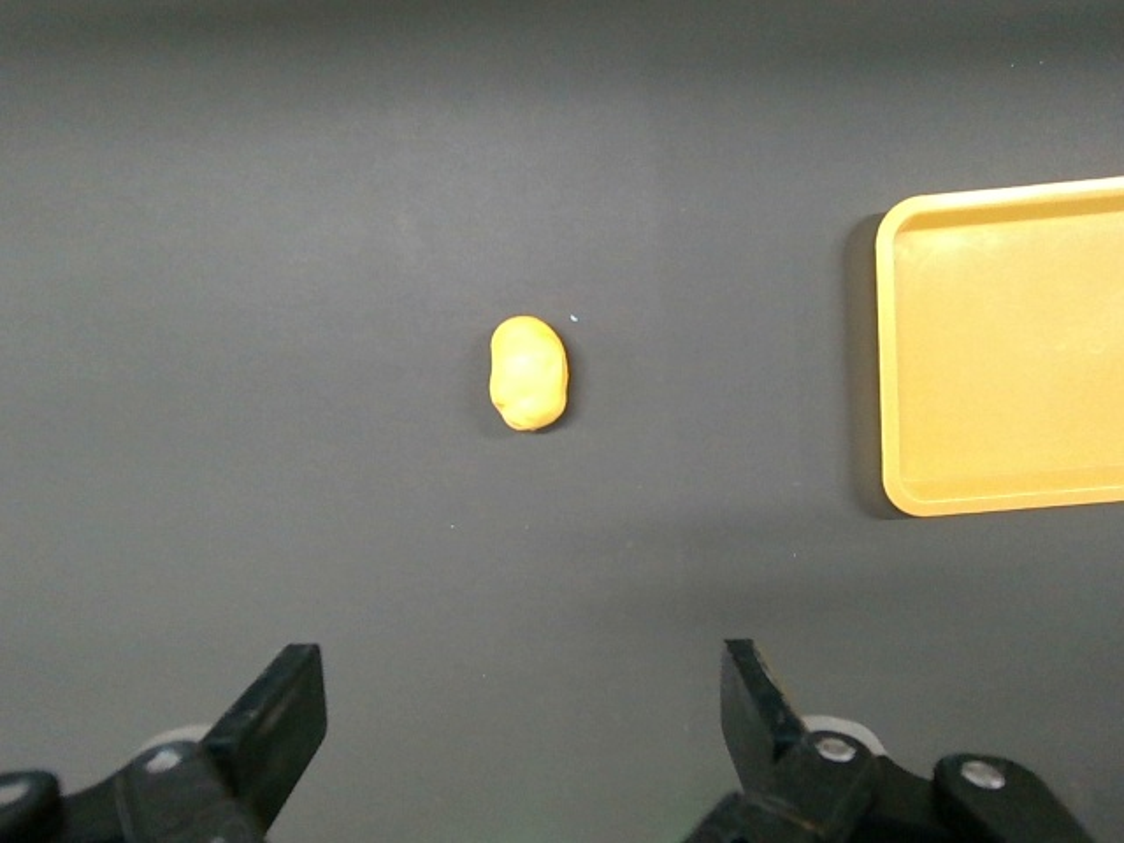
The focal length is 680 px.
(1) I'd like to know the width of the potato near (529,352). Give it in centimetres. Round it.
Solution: 6 centimetres
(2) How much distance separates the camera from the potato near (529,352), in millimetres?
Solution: 549 millimetres
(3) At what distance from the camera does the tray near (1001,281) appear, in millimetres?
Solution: 570 millimetres
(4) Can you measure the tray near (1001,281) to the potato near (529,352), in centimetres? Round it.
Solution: 40 centimetres
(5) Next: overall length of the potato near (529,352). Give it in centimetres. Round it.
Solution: 9 centimetres
